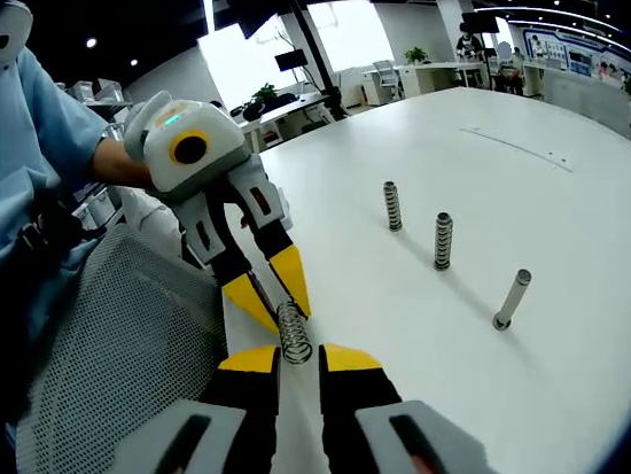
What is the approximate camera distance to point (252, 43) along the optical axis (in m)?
3.254

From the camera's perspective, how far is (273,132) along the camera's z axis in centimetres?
367.9

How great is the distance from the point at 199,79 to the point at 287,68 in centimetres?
163.4

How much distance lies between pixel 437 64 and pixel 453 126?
3.372m

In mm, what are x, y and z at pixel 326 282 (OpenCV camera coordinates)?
(11, 47, 247)

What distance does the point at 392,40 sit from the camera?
371.2 centimetres

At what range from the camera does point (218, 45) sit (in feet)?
10.164

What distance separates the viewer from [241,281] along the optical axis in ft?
0.505

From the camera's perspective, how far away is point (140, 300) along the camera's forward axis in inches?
8.19

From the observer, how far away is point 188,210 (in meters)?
0.172

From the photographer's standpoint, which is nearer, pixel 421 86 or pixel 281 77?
pixel 421 86

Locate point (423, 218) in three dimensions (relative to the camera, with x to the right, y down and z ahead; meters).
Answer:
(0.133, -0.022, 0.274)

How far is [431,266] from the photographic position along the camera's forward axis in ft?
0.711

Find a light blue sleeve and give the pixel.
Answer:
(64, 129)

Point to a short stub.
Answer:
[513, 298]

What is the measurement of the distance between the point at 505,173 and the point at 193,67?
487.0 centimetres

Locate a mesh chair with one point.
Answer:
(126, 340)

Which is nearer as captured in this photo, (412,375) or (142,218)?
(412,375)

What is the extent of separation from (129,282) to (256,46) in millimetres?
4769
